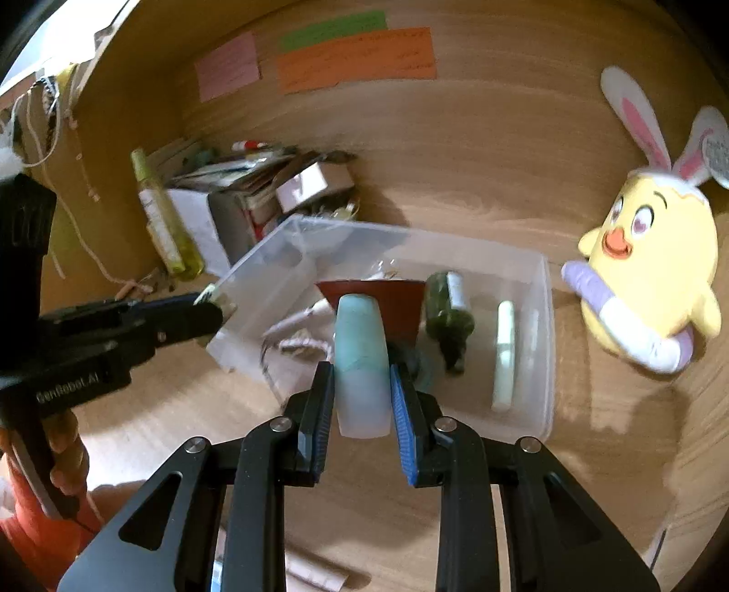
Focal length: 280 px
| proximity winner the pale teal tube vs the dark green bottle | the pale teal tube |
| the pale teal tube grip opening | 0.9 inches |
